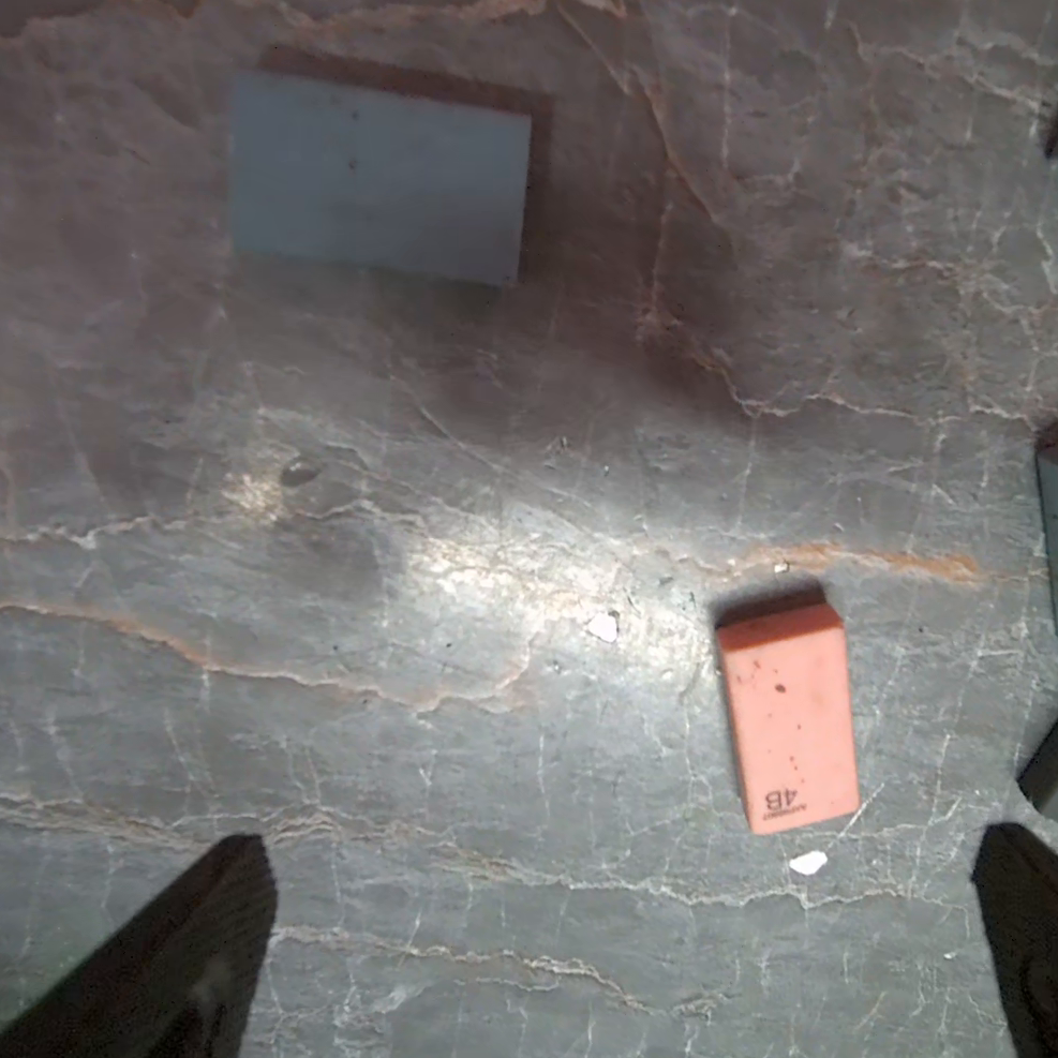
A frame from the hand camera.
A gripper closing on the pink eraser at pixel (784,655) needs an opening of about 25 millimetres.
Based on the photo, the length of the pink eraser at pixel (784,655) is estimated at 46 millimetres.
